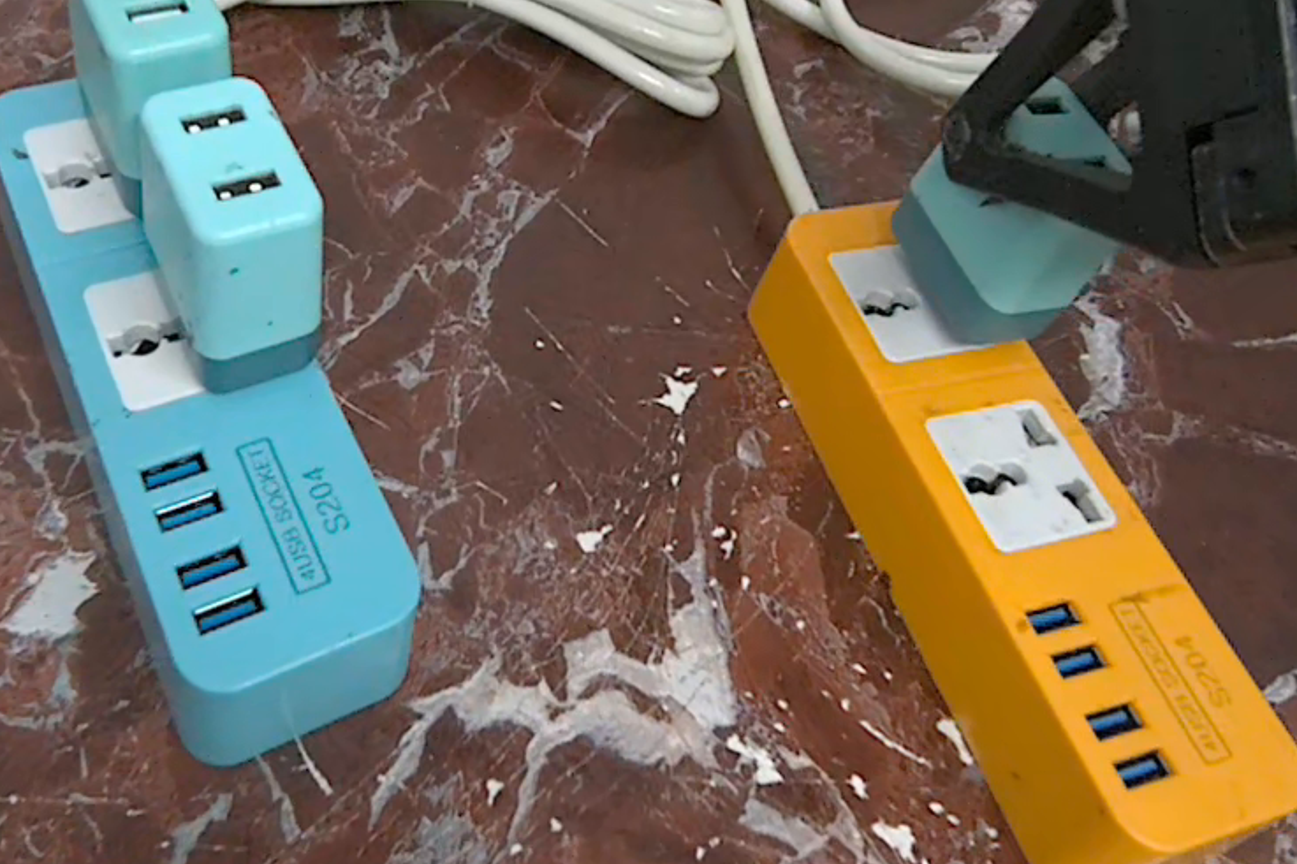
The real width of the orange power strip @ column 1018, row 498 is roughly 5.6 cm.
The distance between the lens and the orange power strip @ column 1018, row 498 is 26.8 cm.
In the real scene, the orange power strip @ column 1018, row 498 and the blue power strip @ column 217, row 479 are separated by 17.6 cm, point to point.
